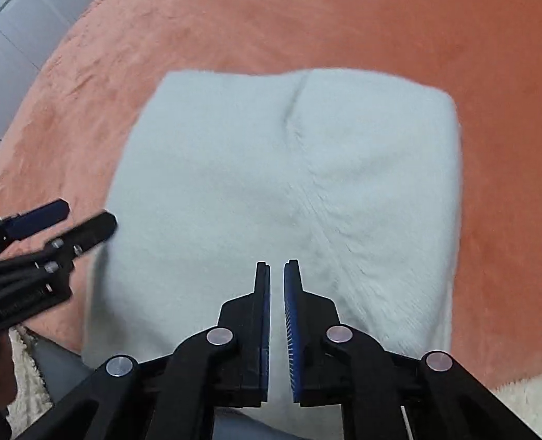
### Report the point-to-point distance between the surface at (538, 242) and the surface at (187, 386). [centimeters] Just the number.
23.6

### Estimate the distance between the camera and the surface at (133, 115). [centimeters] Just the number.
37.5

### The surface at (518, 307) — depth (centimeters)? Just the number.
16.2

